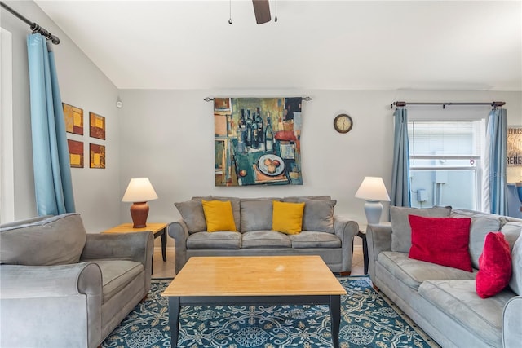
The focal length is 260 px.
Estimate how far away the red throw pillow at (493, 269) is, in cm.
157.1
